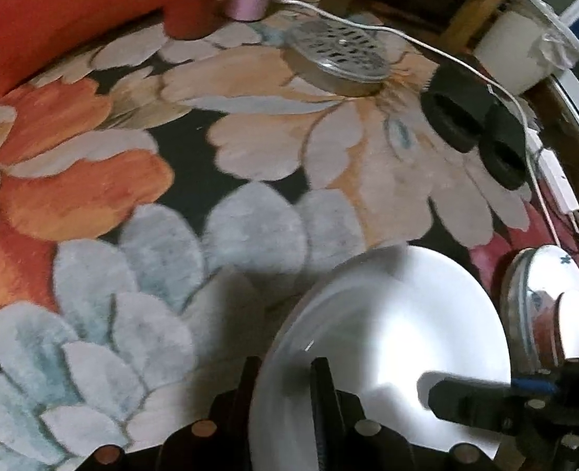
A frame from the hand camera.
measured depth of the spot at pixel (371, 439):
66 mm
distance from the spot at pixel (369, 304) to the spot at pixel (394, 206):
201 mm
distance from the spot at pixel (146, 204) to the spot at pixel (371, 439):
231 mm
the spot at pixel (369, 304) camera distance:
130 mm
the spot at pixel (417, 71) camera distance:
452 mm
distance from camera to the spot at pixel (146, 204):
239 mm
